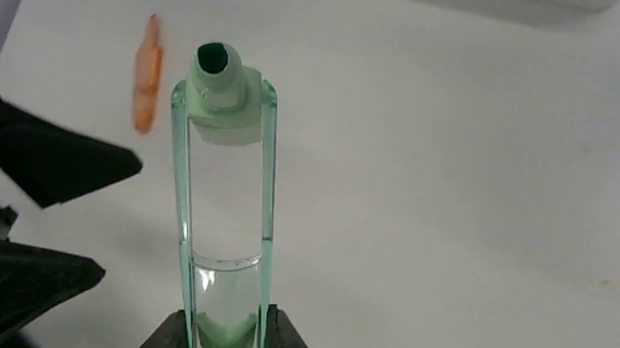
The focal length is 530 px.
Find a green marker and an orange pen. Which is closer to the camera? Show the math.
Green marker: pixel (223, 104), depth: about 12.8 cm
Orange pen: pixel (148, 55), depth: about 51.1 cm
Depths: 12.8 < 51.1
Answer: green marker
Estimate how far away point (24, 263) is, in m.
0.22
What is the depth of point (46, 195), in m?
0.30
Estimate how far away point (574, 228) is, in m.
0.29
